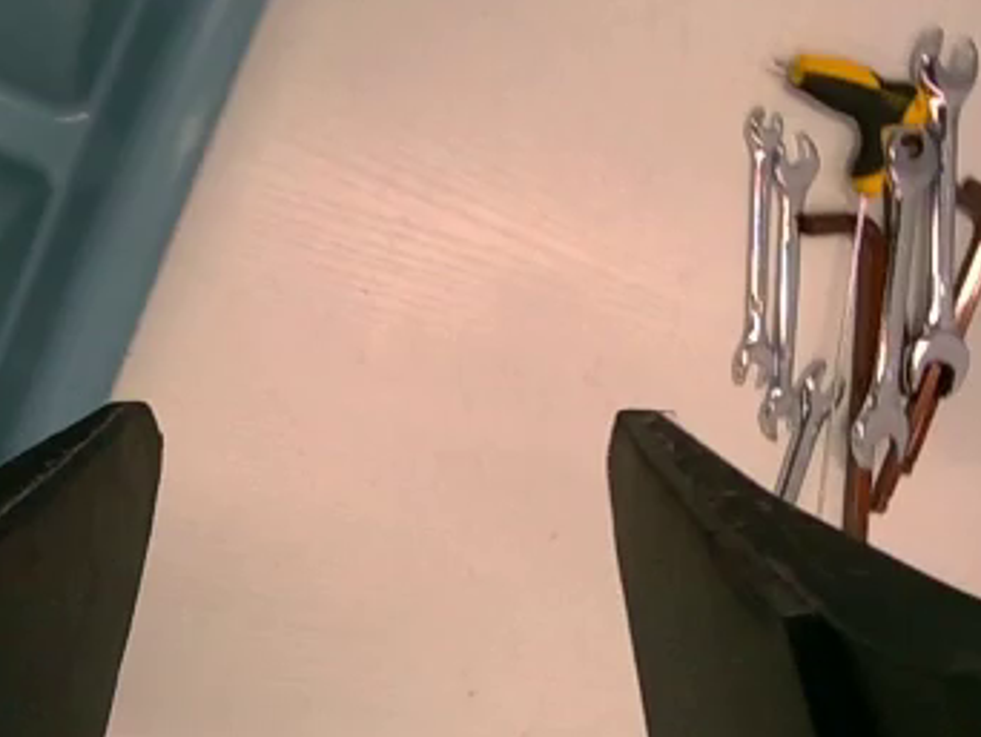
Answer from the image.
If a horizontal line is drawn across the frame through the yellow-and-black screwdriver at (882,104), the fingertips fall below it.
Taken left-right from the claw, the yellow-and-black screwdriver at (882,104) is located 20.5 centimeters right.
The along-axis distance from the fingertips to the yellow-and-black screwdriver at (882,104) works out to 29.6 centimeters.
